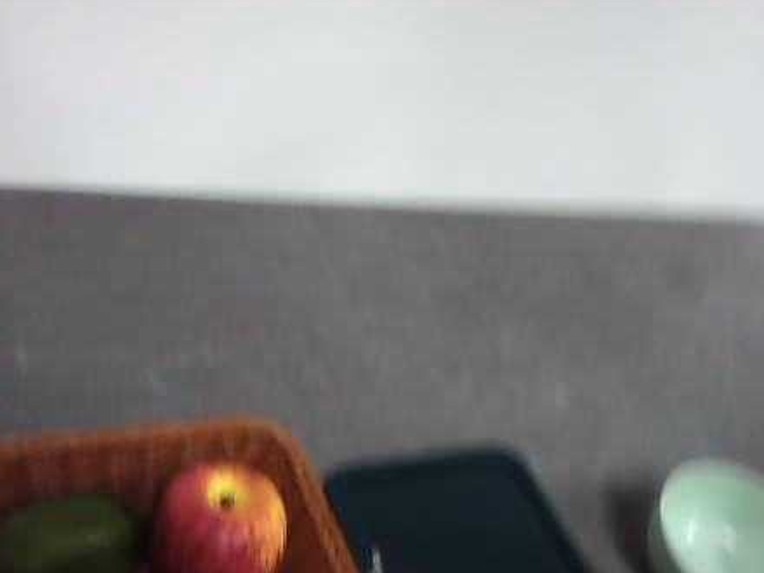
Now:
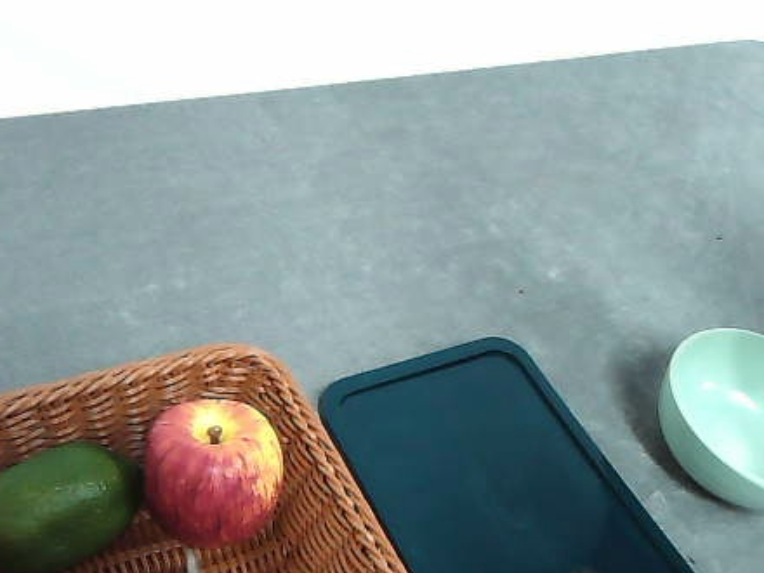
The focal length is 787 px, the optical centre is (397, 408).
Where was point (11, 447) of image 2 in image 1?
[29, 488]
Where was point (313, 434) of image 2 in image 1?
[318, 513]
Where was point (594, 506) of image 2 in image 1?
out of view
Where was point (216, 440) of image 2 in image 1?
[227, 506]
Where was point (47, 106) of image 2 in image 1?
[109, 184]
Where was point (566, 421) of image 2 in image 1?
[559, 535]
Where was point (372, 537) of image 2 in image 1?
out of view
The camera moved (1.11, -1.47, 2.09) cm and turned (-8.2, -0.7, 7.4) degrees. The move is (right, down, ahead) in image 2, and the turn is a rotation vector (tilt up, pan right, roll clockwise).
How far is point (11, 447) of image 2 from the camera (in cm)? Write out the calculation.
In image 1: (29, 488)
Lens distortion: small
Without the rotation = (29, 488) rotated by (8.2, 0.7, -7.4) degrees = (50, 421)
Parallax in x = 50 - 11 = 39 px
Pixels from centre = 50 - 397 = -347 px
Depth = (focal length × move right - pixels from centre × move ahead) / parallax = (787 × 1.11 - (-347) × 2.09) / 39 = (873.57 - (-725.23)) / 39 = 1598.8 / 39 = 41.0 cm
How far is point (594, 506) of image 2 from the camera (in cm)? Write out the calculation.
In image 1: out of view, so can't triangulate
Depth ≈ 50.9 cm
